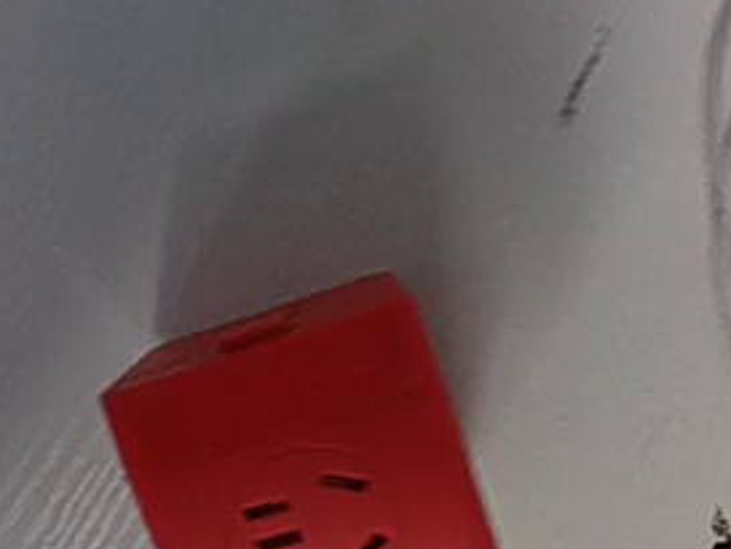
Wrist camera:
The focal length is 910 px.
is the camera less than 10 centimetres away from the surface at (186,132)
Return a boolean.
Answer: False
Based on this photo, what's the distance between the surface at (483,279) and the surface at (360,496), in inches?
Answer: 3.0 inches
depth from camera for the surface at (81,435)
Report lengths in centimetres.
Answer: 21.9 centimetres
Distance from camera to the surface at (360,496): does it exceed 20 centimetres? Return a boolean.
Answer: False
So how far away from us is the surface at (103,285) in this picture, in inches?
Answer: 8.5 inches
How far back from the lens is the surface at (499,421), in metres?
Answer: 0.224 metres
